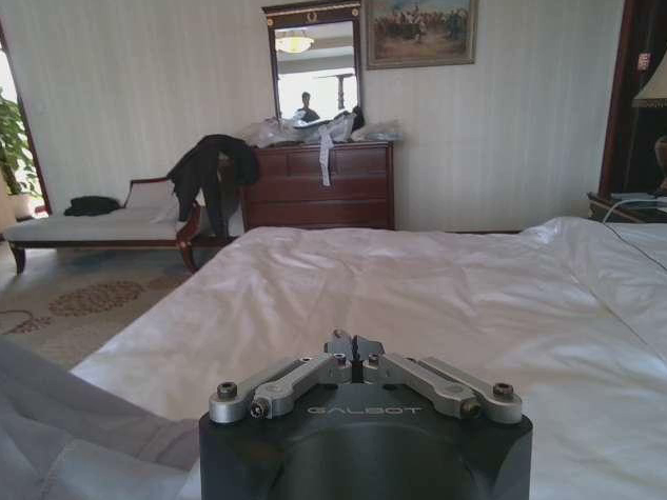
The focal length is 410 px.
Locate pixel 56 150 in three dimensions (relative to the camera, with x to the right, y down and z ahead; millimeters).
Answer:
(-2602, -942, 3820)

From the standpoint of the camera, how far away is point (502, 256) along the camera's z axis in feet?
4.173

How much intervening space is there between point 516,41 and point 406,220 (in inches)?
61.07

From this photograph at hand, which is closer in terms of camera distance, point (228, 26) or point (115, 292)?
point (115, 292)

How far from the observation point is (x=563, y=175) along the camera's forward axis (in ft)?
10.605

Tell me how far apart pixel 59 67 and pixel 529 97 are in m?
3.942

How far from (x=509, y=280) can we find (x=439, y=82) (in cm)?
254.3

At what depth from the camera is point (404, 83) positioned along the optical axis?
3204 mm

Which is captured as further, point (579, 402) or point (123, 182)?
point (123, 182)

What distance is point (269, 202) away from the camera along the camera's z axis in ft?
10.352

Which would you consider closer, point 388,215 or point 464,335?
point 464,335

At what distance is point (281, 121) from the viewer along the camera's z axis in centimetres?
315.8

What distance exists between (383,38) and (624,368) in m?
3.050

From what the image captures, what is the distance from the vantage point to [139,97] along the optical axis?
3.556 metres

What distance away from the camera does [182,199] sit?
2915 millimetres

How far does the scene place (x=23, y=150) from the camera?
4941mm

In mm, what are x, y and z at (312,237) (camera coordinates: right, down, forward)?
(-79, -47, 1540)
